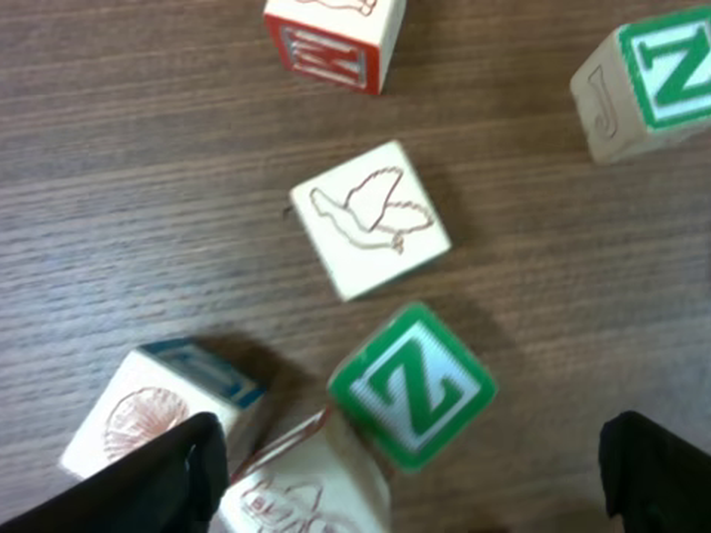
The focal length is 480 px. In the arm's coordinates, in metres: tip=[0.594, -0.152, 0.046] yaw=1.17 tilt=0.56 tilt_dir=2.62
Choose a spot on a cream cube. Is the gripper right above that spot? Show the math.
Cream cube: at (366, 212)
Spot straight below the gripper: (412, 418)
Error right in the picture ~ -0.012 m
Error up in the picture ~ 0.049 m
Picture right, in the arm's axes = (cos(yaw), sin(yaw)) = (cos(1.17), sin(1.17)) = (0.390, 0.921)
Picture up, in the arm's axes = (-sin(yaw), cos(yaw)) = (-0.921, 0.390)
Move = error right * picture right + error up * picture up = -0.012 * (0.390, 0.921) + 0.049 * (-0.921, 0.390) = (-0.050, 0.008) m
Target = tip + move = (0.594, -0.152) + (-0.050, 0.008) = (0.544, -0.144) m
Length of the move = sqrt((-0.050)**2 + 0.008**2) = 0.051 m
Lined up (within 0.02 m)? 0.051 >= 0.02, so no
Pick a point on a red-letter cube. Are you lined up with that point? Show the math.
Red-letter cube: at (334, 34)
Spot straight below the gripper: (412, 418)
Error right in the picture ~ -0.021 m
Error up in the picture ~ 0.093 m
Picture right, in the arm's axes = (cos(yaw), sin(yaw)) = (cos(1.17), sin(1.17)) = (0.390, 0.921)
Picture up, in the arm's axes = (-sin(yaw), cos(yaw)) = (-0.921, 0.390)
Move = error right * picture right + error up * picture up = -0.021 * (0.390, 0.921) + 0.093 * (-0.921, 0.390) = (-0.094, 0.017) m
Target = tip + move = (0.594, -0.152) + (-0.094, 0.017) = (0.500, -0.135) m
Length of the move = sqrt((-0.094)**2 + 0.017**2) = 0.096 m
Lined up (within 0.02 m)? 0.096 >= 0.02, so no
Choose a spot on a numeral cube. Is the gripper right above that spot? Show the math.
Numeral cube: at (655, 86)
Spot straight below the gripper: (412, 418)
Error right in the picture ~ 0.061 m
Error up in the picture ~ 0.084 m
Picture right, in the arm's axes = (cos(yaw), sin(yaw)) = (cos(1.17), sin(1.17)) = (0.390, 0.921)
Picture up, in the arm's axes = (-sin(yaw), cos(yaw)) = (-0.921, 0.390)
Move = error right * picture right + error up * picture up = 0.061 * (0.390, 0.921) + 0.084 * (-0.921, 0.390) = (-0.054, 0.089) m
Target = tip + move = (0.594, -0.152) + (-0.054, 0.089) = (0.540, -0.063) m
Length of the move = sqrt((-0.054)**2 + 0.089**2) = 0.104 m
Lined up (within 0.02 m)? 0.104 >= 0.02, so no
